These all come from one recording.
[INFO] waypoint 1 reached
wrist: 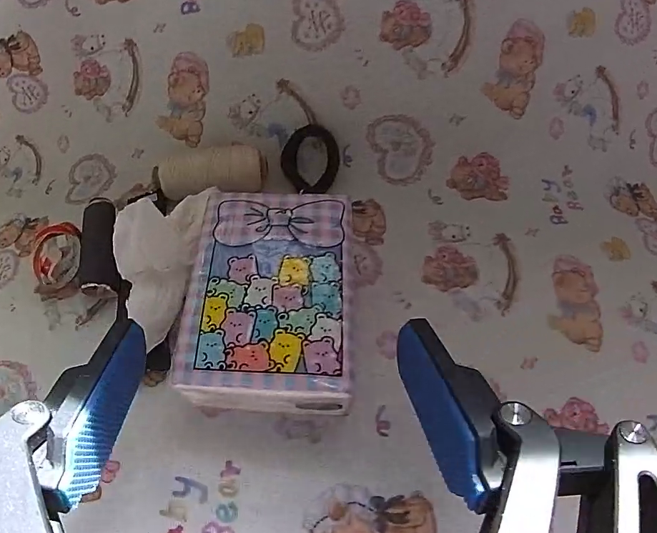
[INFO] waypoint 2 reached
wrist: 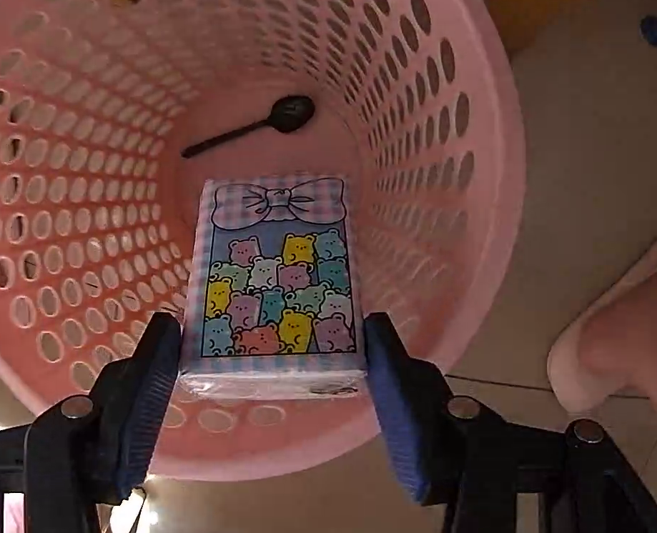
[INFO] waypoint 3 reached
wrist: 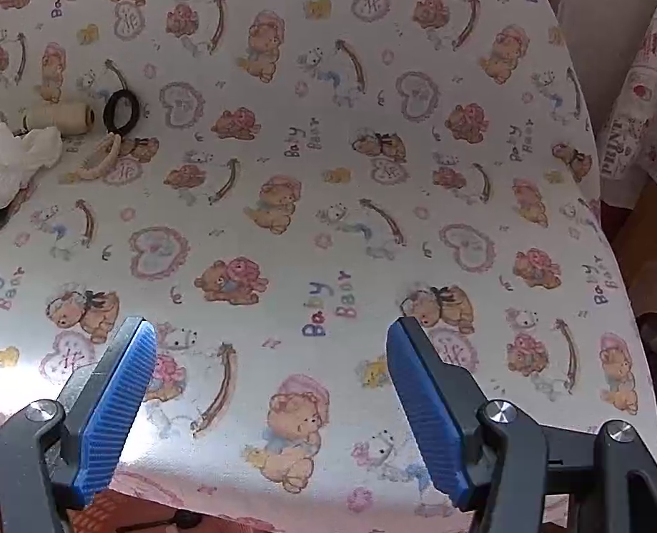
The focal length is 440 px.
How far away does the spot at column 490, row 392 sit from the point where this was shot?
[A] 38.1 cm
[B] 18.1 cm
B
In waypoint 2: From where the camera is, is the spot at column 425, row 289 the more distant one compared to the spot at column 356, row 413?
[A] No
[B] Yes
B
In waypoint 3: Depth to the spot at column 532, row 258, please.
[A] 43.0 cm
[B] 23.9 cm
B
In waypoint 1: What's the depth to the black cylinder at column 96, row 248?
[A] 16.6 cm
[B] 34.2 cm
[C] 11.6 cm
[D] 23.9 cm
A
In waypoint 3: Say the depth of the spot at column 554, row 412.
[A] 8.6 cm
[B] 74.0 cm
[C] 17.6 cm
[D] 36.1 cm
C
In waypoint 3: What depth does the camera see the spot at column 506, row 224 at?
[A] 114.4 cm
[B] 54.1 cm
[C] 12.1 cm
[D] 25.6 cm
D
